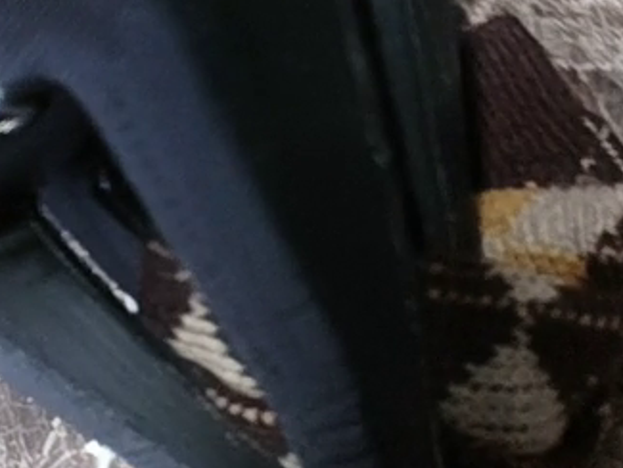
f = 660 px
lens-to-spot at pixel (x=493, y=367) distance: 5.5 centimetres
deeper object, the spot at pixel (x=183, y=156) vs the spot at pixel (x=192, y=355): the spot at pixel (x=192, y=355)
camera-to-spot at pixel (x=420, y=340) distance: 5.3 centimetres
